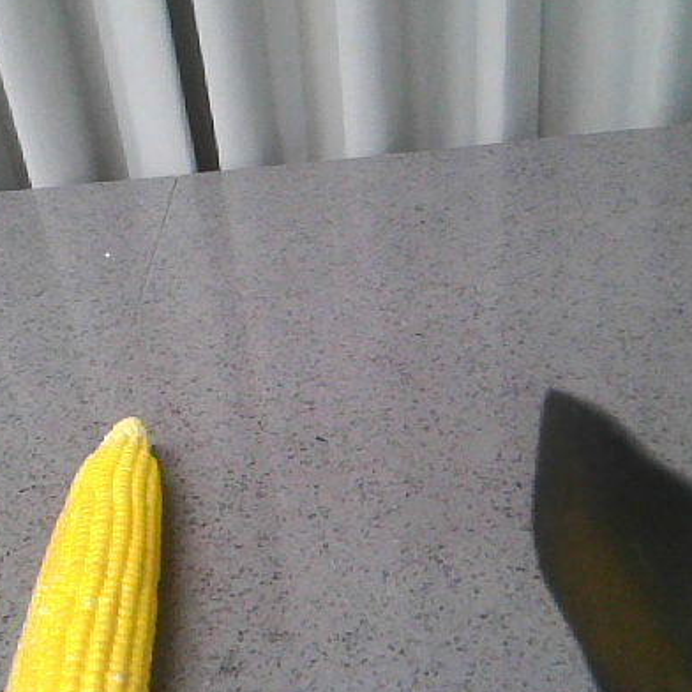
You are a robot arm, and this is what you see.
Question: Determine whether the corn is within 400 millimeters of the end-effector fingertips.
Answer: yep

